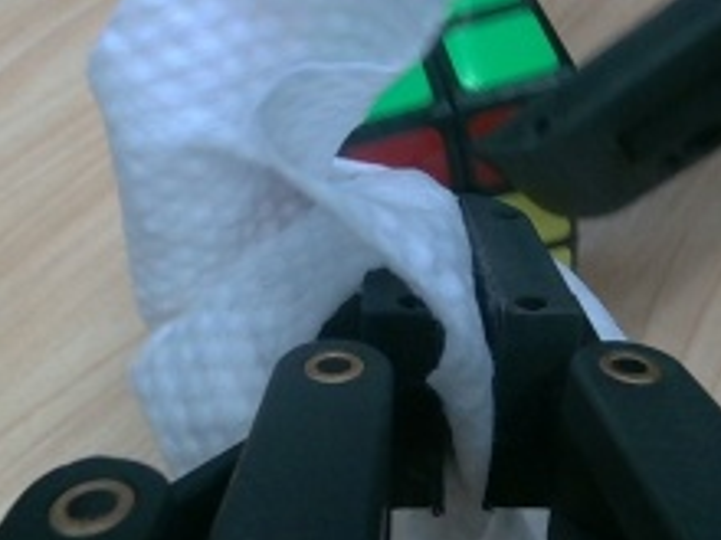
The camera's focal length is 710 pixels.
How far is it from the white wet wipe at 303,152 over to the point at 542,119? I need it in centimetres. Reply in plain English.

That's roughly 3.5cm.

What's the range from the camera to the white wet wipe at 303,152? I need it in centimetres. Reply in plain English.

It's about 8.5cm away.

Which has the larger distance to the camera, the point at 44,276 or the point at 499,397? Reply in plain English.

The point at 44,276 sits farther back.

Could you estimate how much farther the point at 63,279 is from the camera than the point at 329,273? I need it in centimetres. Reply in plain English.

Roughly 11.0cm.

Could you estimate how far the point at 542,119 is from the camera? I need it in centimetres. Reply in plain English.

The point at 542,119 sits about 9.7cm away.

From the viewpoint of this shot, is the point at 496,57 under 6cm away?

no

